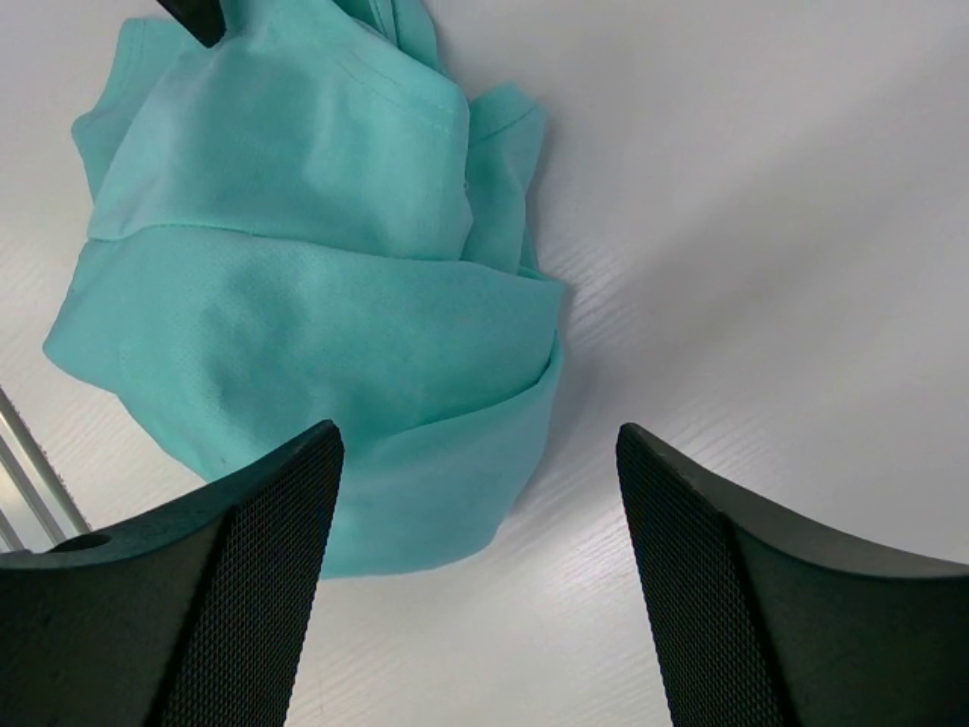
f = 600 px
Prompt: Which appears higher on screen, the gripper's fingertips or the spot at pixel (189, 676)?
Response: the gripper's fingertips

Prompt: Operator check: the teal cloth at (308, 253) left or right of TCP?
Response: left

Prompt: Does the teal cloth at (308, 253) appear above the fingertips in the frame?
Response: yes

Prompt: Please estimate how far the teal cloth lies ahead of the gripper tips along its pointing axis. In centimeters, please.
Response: 5.9 cm

